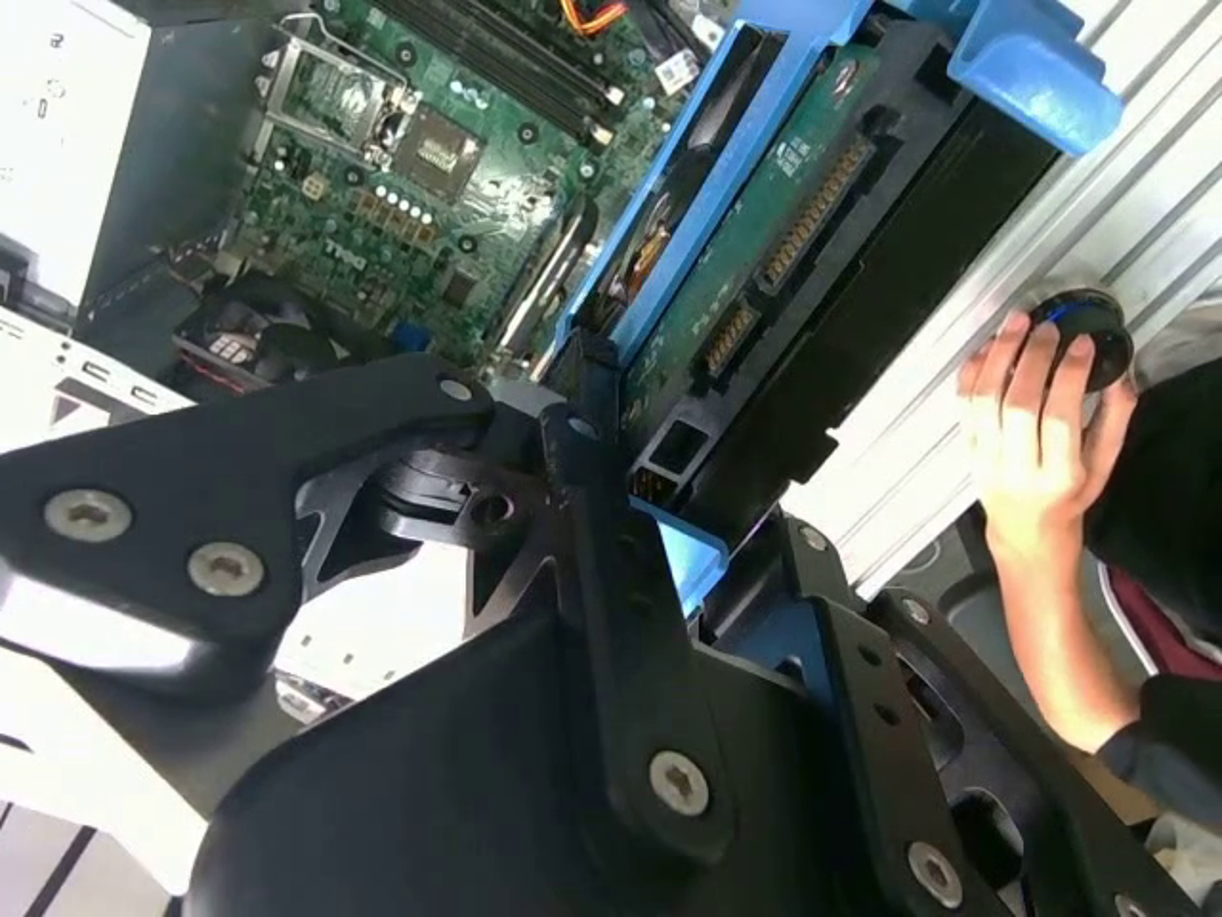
Edge to edge, how wide is the square chip near column 440, row 151?
Answer:
40 mm
Checking: how far is the square chip near column 440, row 151 from my camera right now?
Answer:
427 mm
